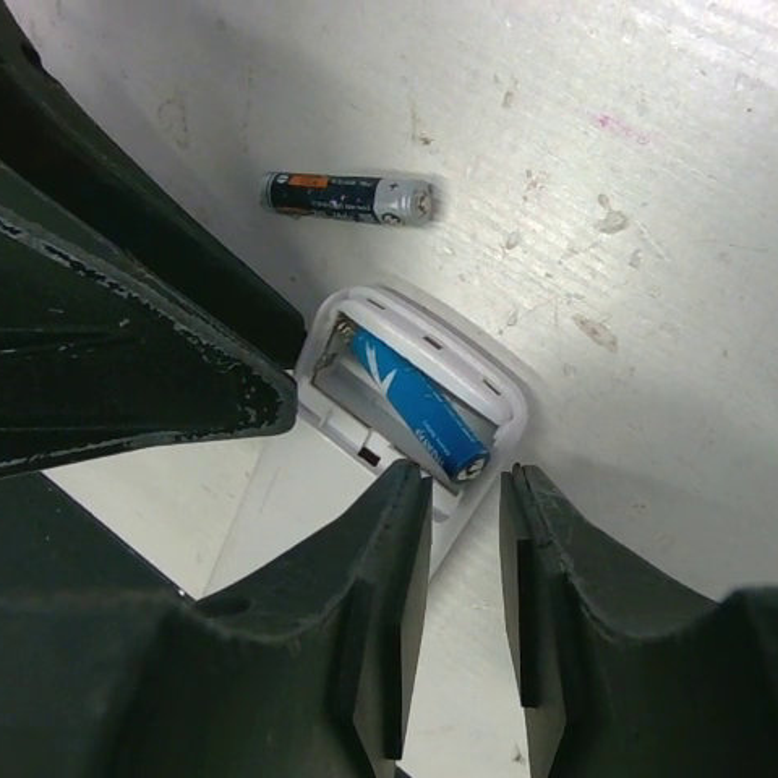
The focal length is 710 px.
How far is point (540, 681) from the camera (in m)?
0.09
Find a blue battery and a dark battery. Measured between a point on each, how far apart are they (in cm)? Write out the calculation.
Blue battery: at (423, 406), depth ≈ 15.4 cm
Dark battery: at (352, 198), depth ≈ 15.4 cm
Gap in the image plane ≈ 4.8 cm
Depth gap = 15.4 − 15.4 = 0.0 cm
Distance = √(gap in the image plane² + depth gap²) = √(4.8² + 0.0²) = 4.8 cm
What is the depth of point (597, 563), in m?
0.09
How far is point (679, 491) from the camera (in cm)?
15.3
